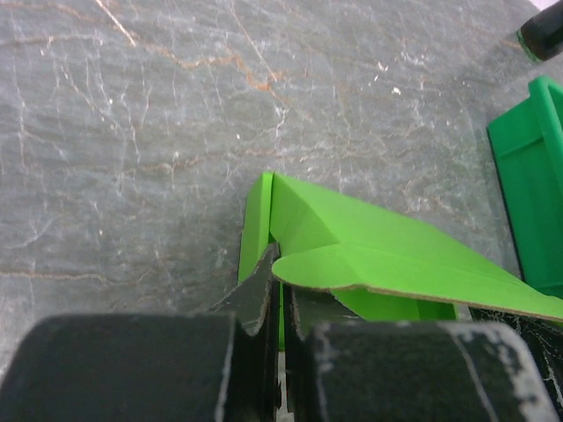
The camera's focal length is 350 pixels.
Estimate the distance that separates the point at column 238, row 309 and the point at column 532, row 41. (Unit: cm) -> ~58.7 cm
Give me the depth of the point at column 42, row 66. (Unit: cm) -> ~16.4 cm
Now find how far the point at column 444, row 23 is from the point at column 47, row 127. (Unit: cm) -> ~41.1 cm
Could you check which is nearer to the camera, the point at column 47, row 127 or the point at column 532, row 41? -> the point at column 47, row 127
